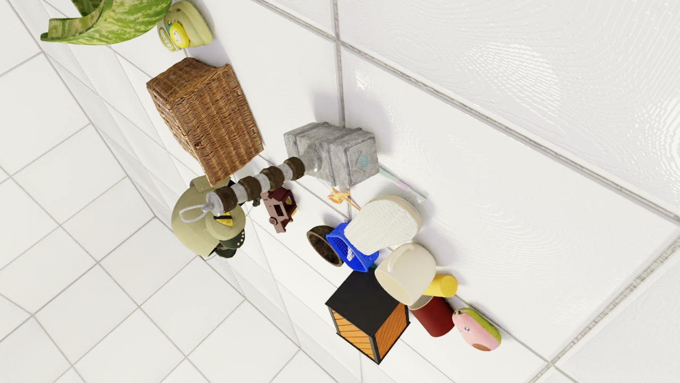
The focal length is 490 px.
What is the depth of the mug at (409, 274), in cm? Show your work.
Edges: (428, 250), (388, 293)
Physical size ≈ 11.4 cm
Size in the image = √((428 − 388)² + (293 − 250)²) = 59 px
Depth = focal length × physical size / size in the image = 490 × 11.4 / 59 = 94.7 cm
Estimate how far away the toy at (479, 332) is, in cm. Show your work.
Edges: (454, 311), (496, 348)
Physical size ≈ 11.4 cm
Size in the image = √((496 − 454)² + (348 − 311)²) = 56 px
Depth = focal length × physical size / size in the image = 490 × 11.4 / 56 = 99.8 cm
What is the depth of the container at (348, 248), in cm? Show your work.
Edges: (332, 229), (371, 266)
Physical size ≈ 12.3 cm
Size in the image = √((371 − 332)² + (266 − 229)²) = 54 px
Depth = focal length × physical size / size in the image = 490 × 12.3 / 54 = 111.6 cm
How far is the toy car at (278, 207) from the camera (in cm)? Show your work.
Edges: (271, 190), (285, 232)
Physical size ≈ 11.4 cm
Size in the image = √((285 − 271)² + (232 − 190)²) = 44 px
Depth = focal length × physical size / size in the image = 490 × 11.4 / 44 = 127.0 cm
